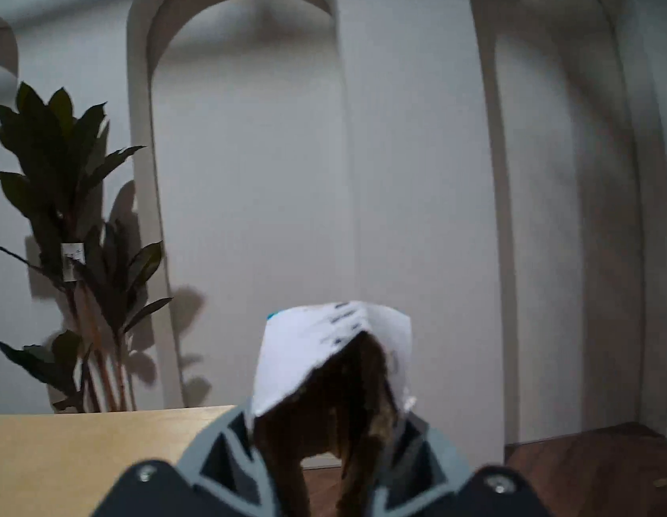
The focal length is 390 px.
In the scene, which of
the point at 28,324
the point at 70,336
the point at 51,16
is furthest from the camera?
the point at 28,324

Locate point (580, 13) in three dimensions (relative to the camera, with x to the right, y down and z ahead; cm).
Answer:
(112.3, -113.4, 160.0)

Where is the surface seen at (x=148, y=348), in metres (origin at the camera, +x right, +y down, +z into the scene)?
(-0.691, 0.328, 1.376)

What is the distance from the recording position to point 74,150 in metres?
1.146

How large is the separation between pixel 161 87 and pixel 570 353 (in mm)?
2078

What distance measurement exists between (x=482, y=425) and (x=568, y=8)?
1.849 metres

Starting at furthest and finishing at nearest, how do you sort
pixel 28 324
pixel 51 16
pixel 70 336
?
pixel 28 324, pixel 51 16, pixel 70 336

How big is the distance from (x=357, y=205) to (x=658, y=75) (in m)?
1.403

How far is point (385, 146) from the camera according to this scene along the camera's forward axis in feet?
4.552

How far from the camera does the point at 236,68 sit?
1562 millimetres

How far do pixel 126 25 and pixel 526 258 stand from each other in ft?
6.003

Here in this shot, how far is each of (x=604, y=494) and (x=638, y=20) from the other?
1.895m

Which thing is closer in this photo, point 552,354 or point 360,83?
point 360,83

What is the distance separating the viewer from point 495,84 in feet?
5.221

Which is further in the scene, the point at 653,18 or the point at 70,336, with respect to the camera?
the point at 653,18

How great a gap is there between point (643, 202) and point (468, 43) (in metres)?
1.039

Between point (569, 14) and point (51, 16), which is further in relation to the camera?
point (569, 14)

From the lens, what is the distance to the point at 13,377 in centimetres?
152.9

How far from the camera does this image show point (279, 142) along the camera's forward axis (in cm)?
156.7

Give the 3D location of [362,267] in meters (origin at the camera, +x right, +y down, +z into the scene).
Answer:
(0.106, 0.028, 1.400)

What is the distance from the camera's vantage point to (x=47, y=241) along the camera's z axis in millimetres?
1125

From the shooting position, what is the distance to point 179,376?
1.540 metres

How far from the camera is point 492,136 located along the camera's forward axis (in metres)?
1.593
